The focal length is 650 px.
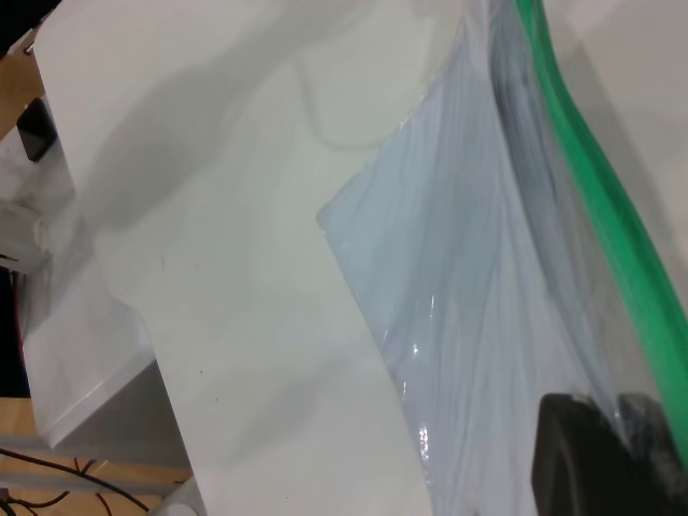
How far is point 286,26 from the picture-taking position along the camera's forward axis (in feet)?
1.71

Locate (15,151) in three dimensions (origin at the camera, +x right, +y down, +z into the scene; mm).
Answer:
(-694, -243, 1420)

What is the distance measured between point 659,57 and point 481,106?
93 mm

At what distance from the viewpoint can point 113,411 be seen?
1039 millimetres

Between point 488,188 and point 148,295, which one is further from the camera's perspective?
point 148,295

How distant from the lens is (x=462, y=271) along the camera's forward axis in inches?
14.21

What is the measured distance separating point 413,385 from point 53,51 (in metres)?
0.59

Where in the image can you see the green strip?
[602,204]

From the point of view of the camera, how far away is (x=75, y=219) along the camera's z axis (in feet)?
3.95

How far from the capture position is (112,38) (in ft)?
2.18

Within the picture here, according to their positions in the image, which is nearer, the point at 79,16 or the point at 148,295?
the point at 148,295

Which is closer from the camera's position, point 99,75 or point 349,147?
point 349,147

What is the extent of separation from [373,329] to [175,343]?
0.545ft

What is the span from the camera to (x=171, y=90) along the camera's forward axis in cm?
58.0

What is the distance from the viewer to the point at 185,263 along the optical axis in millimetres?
498

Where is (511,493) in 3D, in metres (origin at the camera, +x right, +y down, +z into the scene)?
(0.082, 0.109, 0.313)

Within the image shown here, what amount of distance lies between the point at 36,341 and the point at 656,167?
1071 millimetres

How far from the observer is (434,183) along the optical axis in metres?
0.39
